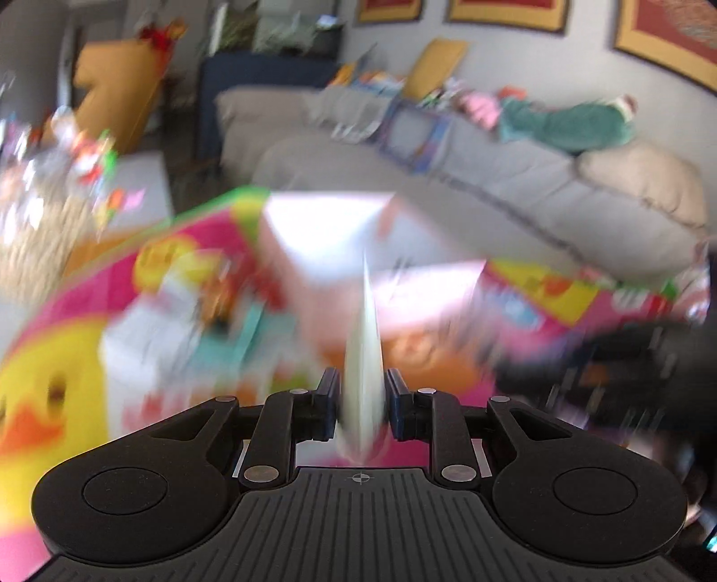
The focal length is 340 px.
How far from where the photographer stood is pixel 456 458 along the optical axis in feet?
0.213

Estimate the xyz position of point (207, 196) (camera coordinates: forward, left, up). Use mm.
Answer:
(1716, 865, 560)

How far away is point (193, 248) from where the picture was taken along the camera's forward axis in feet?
1.323

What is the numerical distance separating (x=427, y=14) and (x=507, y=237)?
1.524 meters

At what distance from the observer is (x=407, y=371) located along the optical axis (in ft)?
1.000

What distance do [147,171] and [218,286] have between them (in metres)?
1.013

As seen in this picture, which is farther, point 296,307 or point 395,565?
point 296,307

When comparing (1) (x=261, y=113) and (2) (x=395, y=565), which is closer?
(2) (x=395, y=565)

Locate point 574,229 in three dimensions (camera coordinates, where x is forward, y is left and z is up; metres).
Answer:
(0.882, -0.675, 0.206)

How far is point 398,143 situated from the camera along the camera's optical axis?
1.399 meters

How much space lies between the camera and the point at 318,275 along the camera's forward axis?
395mm

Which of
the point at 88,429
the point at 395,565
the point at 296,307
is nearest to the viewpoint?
the point at 395,565

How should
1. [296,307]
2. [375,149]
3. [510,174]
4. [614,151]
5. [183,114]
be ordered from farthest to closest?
[183,114] > [375,149] > [510,174] > [614,151] > [296,307]

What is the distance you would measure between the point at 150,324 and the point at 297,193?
863 mm

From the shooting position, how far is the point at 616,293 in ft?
1.530

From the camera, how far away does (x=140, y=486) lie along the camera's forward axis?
0.048m

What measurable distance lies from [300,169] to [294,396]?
1113mm

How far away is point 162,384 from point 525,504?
27.2 centimetres

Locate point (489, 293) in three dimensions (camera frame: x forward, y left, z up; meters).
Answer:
(0.446, -0.182, 0.002)

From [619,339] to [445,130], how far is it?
49.80 inches

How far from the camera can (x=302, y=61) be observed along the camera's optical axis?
1904mm

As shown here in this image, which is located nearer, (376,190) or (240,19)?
(376,190)

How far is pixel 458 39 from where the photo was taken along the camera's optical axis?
1.268m
